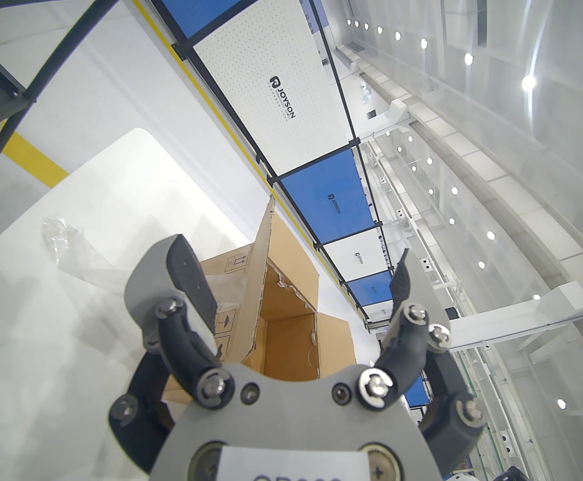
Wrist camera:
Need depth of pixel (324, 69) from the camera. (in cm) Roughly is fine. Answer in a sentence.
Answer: Pixel (324, 69) appears at a camera distance of 196cm.
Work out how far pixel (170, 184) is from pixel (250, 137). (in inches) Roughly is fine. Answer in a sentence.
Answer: The Euclidean distance from pixel (170, 184) to pixel (250, 137) measures 86in.
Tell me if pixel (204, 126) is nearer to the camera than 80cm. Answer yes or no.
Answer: No.
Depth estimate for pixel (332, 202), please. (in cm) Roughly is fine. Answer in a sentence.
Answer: Pixel (332, 202) appears at a camera distance of 309cm.
